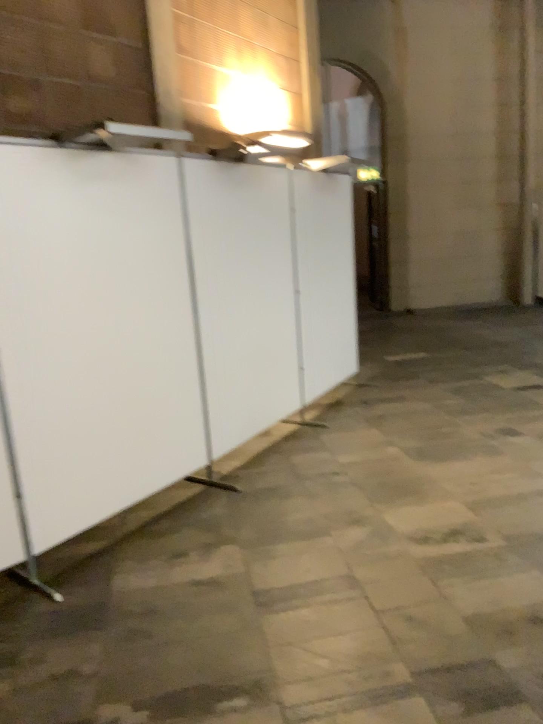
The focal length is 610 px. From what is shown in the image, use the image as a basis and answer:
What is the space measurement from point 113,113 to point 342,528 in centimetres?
256

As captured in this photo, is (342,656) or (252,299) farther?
(252,299)

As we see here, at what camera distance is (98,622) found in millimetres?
2461

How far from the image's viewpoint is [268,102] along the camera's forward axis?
4.76 metres

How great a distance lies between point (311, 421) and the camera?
4754mm

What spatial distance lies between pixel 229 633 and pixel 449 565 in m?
1.02

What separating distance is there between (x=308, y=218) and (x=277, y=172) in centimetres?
54

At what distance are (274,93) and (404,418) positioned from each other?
2790mm

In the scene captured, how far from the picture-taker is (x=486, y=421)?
14.5 feet

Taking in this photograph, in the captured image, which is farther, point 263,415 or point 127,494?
point 263,415

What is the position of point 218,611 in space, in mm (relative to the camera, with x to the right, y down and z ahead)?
(-224, 1026, 2477)

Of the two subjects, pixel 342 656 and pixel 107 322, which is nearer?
pixel 342 656

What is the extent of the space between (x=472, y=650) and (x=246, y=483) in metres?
1.82

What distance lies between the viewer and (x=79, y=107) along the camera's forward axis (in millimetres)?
3146

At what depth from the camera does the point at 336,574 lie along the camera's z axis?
8.77 feet

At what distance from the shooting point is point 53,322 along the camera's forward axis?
9.09 feet

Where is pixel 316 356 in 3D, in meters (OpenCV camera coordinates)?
(0.36, -0.03, 4.97)

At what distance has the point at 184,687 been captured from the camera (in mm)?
2068

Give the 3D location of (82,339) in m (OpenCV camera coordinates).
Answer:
(-0.91, -0.10, 2.91)

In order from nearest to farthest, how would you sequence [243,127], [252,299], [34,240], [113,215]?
[34,240]
[113,215]
[252,299]
[243,127]

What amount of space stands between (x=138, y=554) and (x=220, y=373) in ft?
4.07

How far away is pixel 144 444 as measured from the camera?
3287 millimetres

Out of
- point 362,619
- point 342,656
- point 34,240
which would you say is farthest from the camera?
point 34,240
